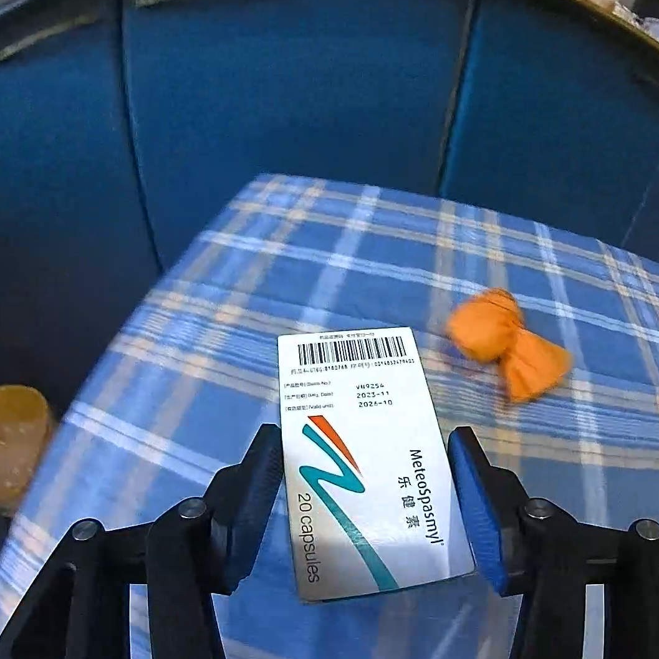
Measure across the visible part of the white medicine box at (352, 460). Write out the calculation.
Real span ≈ 4.9 cm
Edge pixels: (284, 471), (445, 447)
Span in pixels = √((445 − 284)² + (471 − 447)²) = 163 px
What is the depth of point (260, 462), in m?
0.097
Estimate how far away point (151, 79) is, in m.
0.288
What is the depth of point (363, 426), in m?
0.114
